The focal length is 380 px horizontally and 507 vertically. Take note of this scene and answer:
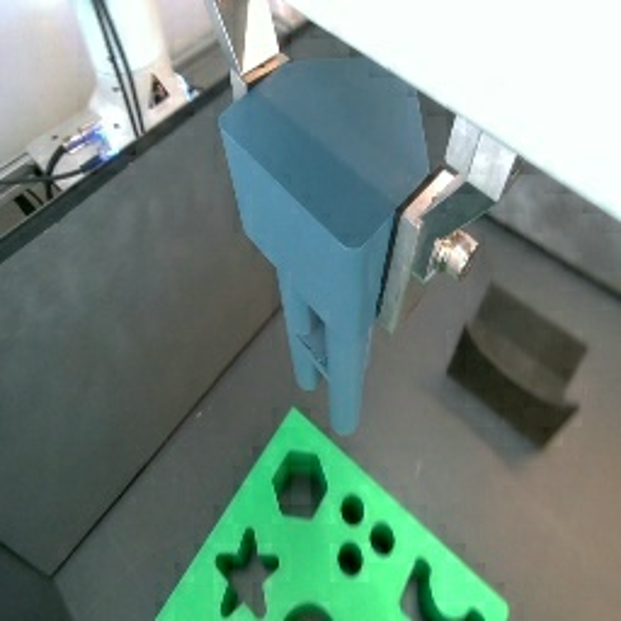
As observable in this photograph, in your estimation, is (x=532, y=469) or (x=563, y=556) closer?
(x=563, y=556)

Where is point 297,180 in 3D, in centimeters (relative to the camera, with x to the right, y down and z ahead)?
(-0.2, -3.4, 13.1)

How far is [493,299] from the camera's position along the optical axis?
0.484 m

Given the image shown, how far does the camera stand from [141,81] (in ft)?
1.816

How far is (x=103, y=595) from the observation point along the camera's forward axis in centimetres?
36.9

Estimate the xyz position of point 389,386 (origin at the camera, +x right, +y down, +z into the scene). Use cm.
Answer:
(10.5, 6.8, 46.3)

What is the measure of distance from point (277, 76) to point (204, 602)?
1.034 feet

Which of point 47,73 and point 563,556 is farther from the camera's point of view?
point 47,73

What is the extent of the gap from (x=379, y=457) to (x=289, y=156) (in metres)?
0.342

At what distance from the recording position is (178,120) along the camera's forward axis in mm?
460

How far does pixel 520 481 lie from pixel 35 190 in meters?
0.793

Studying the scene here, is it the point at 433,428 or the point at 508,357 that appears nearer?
the point at 433,428

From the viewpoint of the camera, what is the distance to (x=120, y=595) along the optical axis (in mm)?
368

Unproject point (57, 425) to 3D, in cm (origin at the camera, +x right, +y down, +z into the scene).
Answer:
(-24.7, 8.5, 37.7)

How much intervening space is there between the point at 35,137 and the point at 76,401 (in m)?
0.549

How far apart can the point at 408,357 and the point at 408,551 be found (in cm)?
19.2

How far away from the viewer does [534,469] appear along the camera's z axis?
41.1 cm

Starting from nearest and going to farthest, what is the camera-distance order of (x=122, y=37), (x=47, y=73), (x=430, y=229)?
(x=430, y=229)
(x=122, y=37)
(x=47, y=73)

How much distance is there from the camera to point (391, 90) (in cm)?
14.4

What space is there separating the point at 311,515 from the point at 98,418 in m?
0.237

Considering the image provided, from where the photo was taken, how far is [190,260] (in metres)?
0.450

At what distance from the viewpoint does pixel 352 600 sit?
317mm

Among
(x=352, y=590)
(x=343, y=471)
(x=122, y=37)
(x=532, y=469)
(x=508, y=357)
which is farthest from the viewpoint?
(x=122, y=37)
